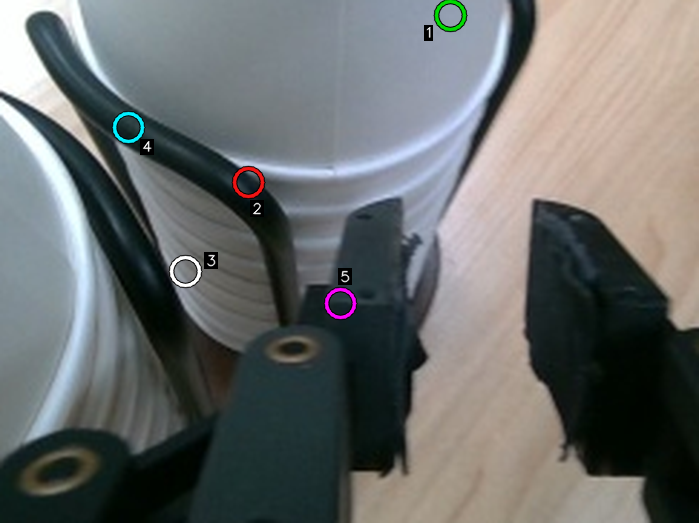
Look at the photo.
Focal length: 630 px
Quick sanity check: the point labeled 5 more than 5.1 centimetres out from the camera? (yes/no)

yes

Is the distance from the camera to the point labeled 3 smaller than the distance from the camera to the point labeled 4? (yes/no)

no

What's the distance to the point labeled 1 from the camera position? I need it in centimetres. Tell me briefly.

Its depth is about 9.7 centimetres.

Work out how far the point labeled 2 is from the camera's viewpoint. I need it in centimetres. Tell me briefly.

10.9 centimetres.

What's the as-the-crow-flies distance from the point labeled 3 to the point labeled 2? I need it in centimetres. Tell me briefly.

It comes to 7.0 centimetres.

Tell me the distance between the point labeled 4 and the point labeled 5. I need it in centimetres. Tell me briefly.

About 5.4 centimetres, straight-line.

